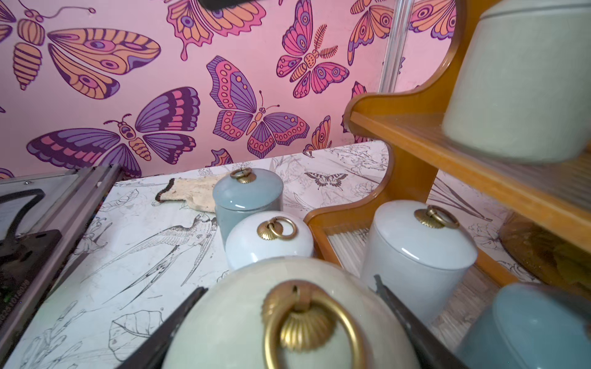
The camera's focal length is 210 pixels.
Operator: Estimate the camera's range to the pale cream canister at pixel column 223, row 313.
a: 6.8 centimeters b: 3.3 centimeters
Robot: a
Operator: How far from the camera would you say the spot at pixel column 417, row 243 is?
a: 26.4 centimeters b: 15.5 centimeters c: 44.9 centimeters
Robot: b
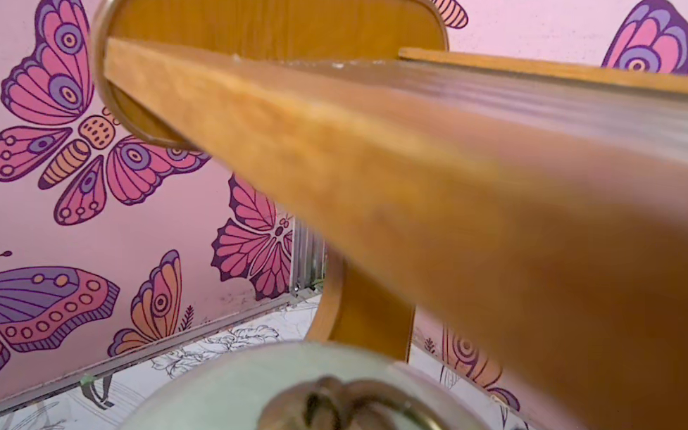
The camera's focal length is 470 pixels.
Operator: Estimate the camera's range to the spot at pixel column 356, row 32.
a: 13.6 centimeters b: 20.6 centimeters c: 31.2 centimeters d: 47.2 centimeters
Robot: a
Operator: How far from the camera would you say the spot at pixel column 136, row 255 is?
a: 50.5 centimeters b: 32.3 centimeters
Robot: a
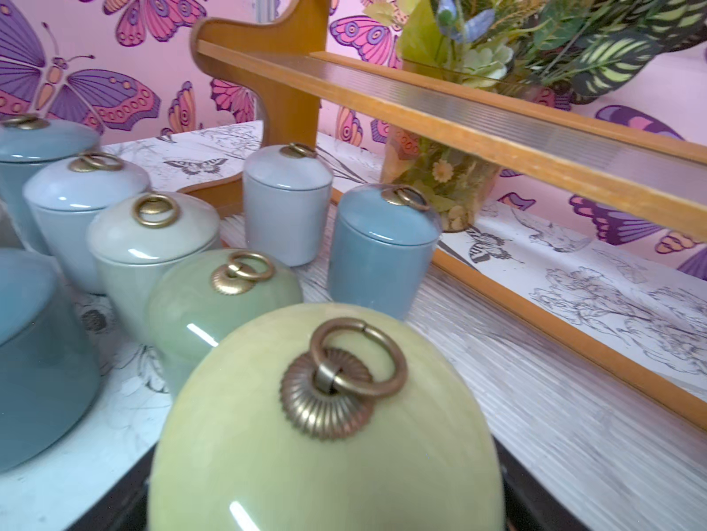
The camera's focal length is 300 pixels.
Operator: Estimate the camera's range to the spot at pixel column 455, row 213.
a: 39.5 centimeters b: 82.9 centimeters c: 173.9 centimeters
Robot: a
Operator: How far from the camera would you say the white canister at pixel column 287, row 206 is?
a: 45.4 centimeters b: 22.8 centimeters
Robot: b
